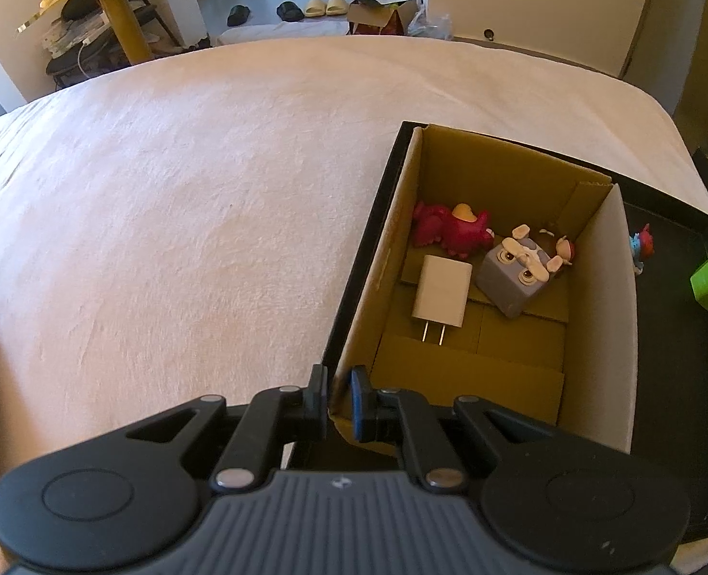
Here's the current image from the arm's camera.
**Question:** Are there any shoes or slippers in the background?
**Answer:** Yes, there are.

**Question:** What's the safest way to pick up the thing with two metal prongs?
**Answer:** Grip its body, not the prongs.

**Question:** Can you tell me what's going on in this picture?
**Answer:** A black gripper reaches toward an open cardboard box holding a charger plug and a few small toys, on a table with a pale cover.

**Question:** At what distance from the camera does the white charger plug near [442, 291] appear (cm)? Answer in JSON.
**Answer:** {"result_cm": 23.3}

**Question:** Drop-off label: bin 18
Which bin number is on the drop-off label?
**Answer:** The label says bin 18.

